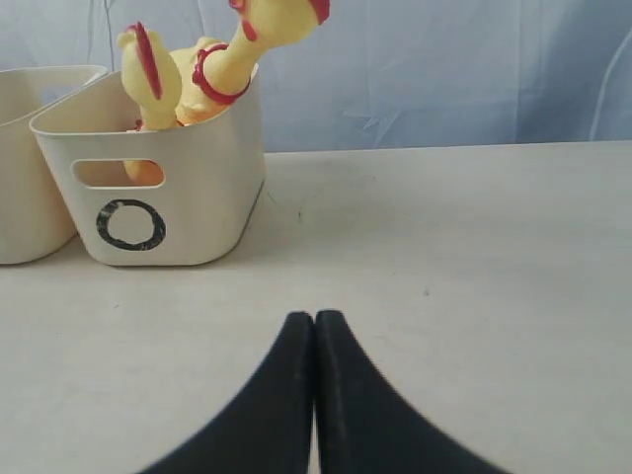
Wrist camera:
Which is nearer in depth, point x=597, y=100 or point x=68, y=300? point x=68, y=300
Point x=279, y=363 — depth? about 9.0 centimetres
What's the camera's distance to point x=381, y=151? about 68.2 centimetres
farther from camera: point x=490, y=394 or point x=405, y=46? point x=405, y=46
Estimate the distance that separates point x=597, y=100 and point x=586, y=148. about 14.5 centimetres
depth from camera for point x=586, y=148 about 63.5 centimetres
